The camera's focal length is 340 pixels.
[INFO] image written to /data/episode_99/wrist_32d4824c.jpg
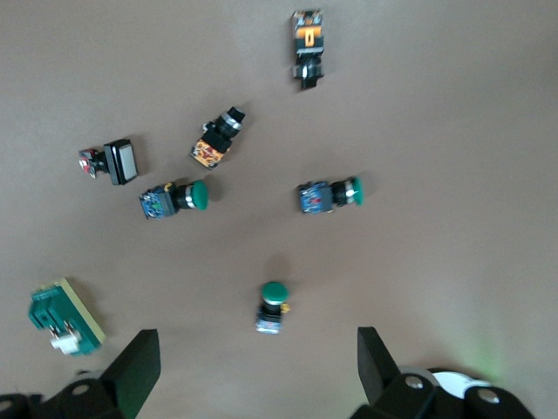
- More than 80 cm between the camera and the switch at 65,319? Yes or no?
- no
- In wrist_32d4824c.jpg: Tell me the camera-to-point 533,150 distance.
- 43.4 cm
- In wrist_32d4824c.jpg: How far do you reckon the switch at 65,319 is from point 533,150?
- 67.6 cm
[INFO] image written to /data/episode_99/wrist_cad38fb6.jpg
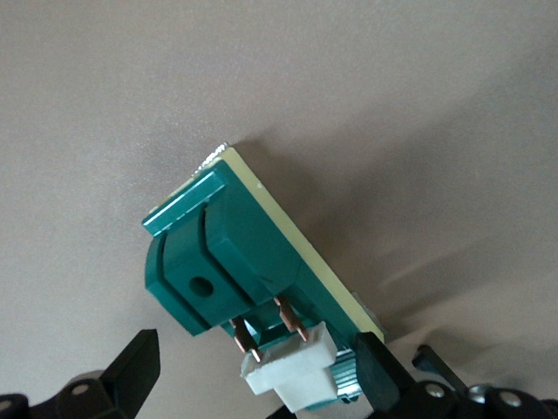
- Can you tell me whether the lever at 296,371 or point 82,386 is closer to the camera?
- point 82,386
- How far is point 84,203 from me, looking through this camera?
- 16.3 cm
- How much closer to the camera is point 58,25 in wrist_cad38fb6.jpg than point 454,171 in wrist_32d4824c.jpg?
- 31.2 cm
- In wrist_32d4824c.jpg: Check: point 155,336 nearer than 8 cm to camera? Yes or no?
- no
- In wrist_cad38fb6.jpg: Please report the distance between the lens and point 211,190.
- 12.2 cm
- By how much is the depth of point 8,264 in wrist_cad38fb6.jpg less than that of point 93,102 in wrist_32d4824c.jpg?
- 20.7 cm
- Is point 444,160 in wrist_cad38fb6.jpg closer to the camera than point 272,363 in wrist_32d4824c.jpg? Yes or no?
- yes
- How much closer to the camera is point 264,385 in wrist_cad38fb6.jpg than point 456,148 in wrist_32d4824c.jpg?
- 29.9 cm
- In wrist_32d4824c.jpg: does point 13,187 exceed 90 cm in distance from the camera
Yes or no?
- no
